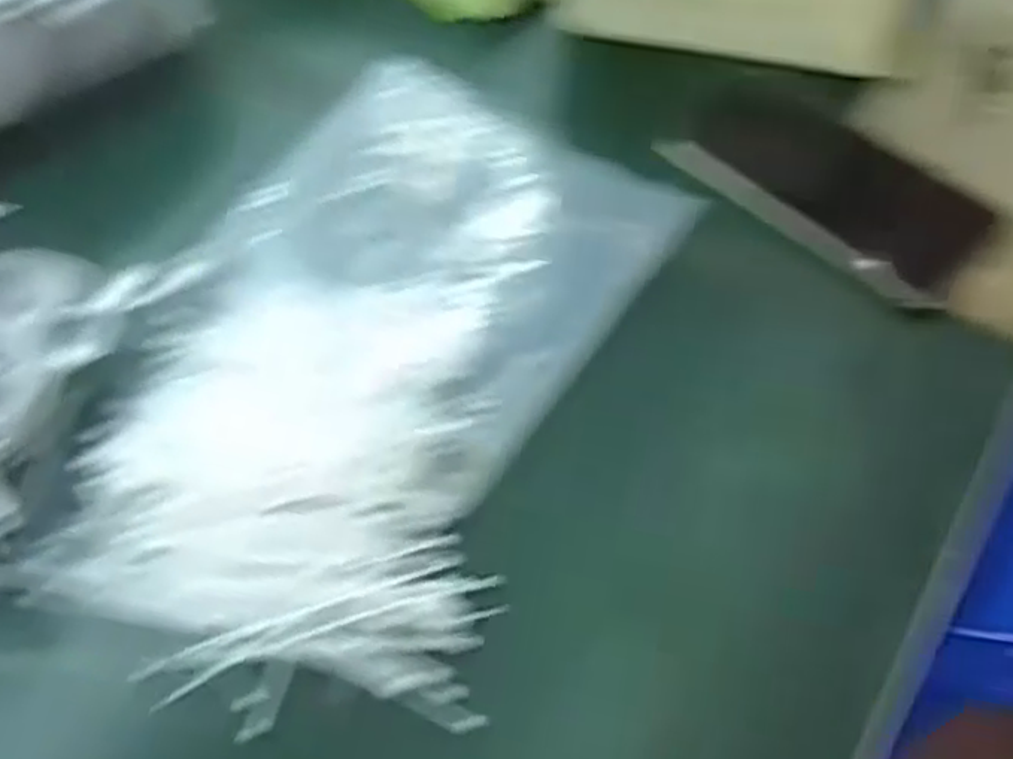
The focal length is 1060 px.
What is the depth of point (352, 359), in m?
0.472
